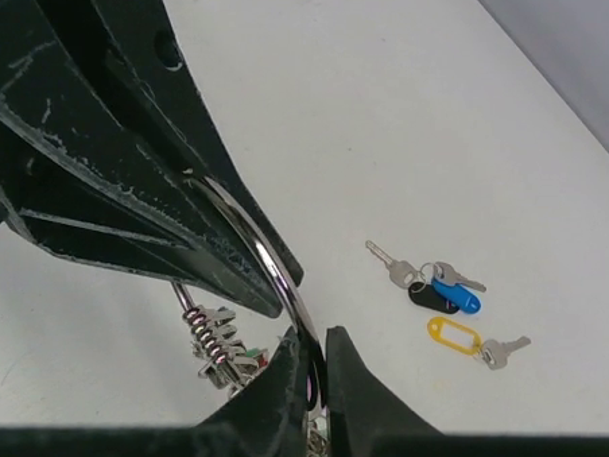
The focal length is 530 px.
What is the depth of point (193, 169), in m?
0.139
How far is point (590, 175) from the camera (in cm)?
57.8
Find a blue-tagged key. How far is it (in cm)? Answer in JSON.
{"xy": [458, 294], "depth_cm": 45.5}
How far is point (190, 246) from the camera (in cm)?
14.7
